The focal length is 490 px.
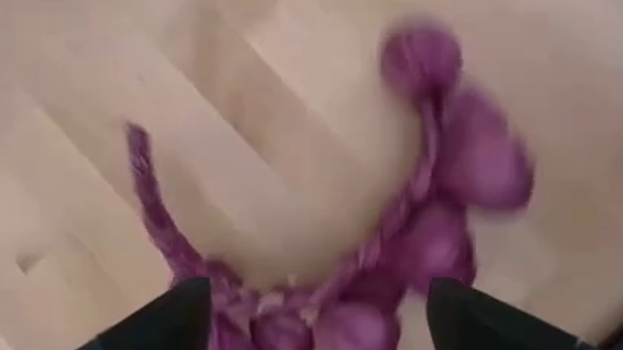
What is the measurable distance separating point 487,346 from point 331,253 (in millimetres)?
260

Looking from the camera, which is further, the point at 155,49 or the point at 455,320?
the point at 155,49

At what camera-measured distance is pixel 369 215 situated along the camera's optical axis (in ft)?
1.119

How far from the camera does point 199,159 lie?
349 millimetres

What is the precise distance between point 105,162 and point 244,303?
148 millimetres

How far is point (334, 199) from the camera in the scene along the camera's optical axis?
0.343 m

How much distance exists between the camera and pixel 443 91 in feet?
0.993

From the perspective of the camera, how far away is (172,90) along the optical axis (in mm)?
354

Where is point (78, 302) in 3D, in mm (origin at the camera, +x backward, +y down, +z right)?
(-346, 94, -172)

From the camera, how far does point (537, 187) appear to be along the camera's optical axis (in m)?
0.337

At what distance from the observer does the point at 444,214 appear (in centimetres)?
29.1

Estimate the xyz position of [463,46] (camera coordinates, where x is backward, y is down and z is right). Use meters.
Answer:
(-0.344, -0.086, 0.101)

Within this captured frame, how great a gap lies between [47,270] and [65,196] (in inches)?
2.24

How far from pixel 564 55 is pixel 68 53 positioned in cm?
34.7

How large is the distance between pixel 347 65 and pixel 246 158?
9.5cm

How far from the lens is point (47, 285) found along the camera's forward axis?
0.348 metres

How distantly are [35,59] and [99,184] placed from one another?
10.5cm

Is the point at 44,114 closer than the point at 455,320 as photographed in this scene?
No

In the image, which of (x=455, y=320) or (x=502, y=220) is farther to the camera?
(x=502, y=220)

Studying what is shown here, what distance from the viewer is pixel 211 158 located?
1.145 ft

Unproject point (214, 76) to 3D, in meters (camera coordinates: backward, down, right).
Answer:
(-0.353, -0.070, -0.070)
